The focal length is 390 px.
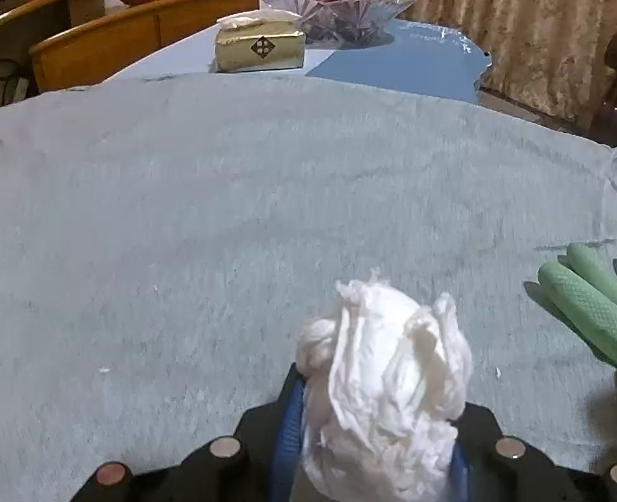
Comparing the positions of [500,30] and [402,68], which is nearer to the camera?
[402,68]

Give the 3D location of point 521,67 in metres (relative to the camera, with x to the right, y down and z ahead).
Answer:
(1.126, -1.053, 1.757)

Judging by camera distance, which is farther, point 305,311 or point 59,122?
point 59,122

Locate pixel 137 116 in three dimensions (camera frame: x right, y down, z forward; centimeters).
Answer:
(-19.3, -14.9, 38.6)

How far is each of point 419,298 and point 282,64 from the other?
0.405 metres

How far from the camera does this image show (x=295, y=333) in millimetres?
183

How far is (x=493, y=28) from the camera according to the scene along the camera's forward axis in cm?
174.8

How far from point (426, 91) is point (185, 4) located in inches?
39.57

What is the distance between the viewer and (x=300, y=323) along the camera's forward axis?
187 mm

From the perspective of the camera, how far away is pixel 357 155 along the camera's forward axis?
303mm

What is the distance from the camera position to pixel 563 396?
14.5 cm

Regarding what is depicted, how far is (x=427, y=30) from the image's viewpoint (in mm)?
763

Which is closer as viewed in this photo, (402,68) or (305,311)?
(305,311)

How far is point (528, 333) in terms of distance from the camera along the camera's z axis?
17.3cm

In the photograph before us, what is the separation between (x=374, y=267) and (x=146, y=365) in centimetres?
13.0

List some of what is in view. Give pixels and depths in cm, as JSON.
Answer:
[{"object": "crumpled white tissue wad", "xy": [384, 405], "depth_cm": 8.2}]

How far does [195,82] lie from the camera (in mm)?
438

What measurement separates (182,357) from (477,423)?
5.44 inches
